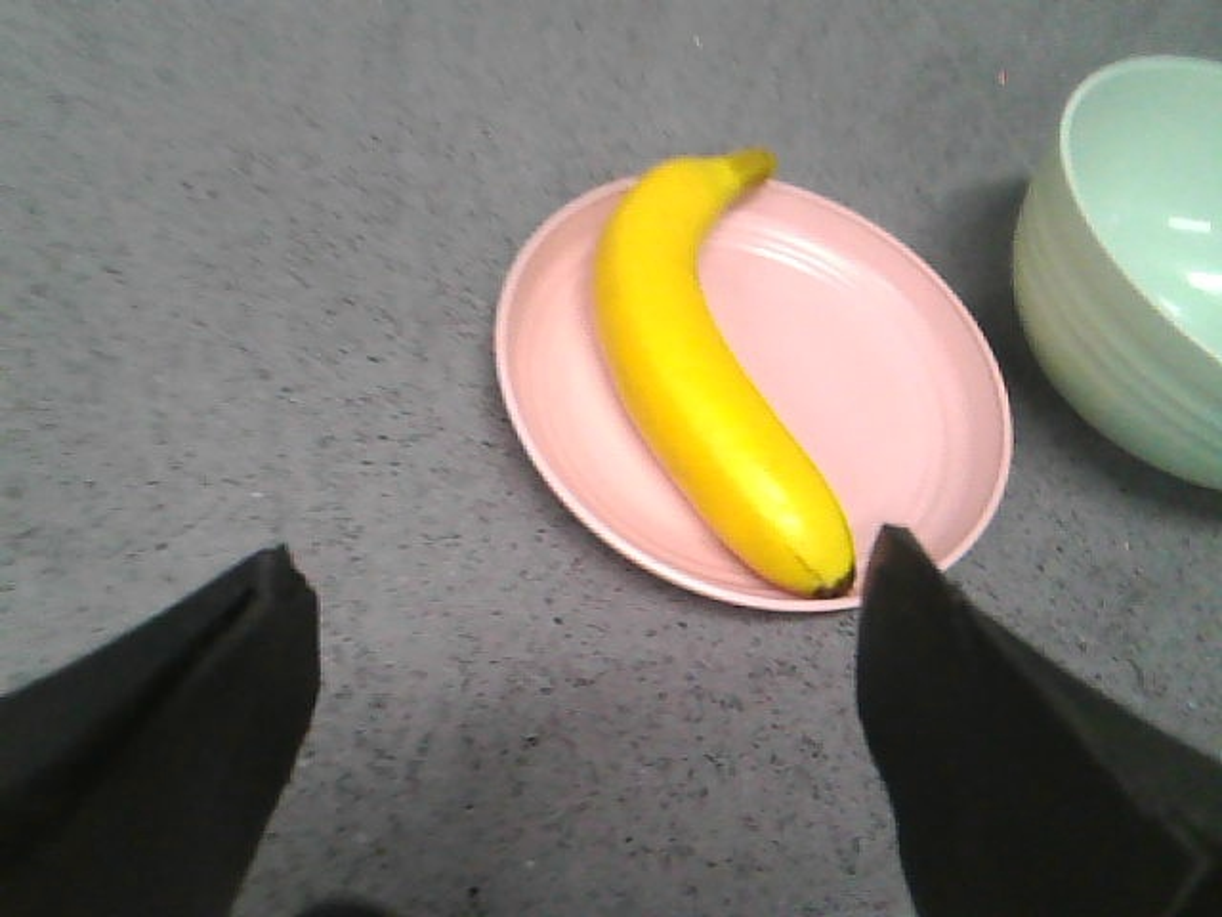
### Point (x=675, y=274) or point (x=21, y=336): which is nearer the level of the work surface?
point (x=21, y=336)

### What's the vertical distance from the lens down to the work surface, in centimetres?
29

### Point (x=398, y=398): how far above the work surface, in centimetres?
0

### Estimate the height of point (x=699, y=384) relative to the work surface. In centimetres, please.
4

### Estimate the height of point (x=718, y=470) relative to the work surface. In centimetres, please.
3

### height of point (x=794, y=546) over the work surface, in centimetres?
4

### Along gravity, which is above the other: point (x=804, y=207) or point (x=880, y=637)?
point (x=880, y=637)

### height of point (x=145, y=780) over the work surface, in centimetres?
20

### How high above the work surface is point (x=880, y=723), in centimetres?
18

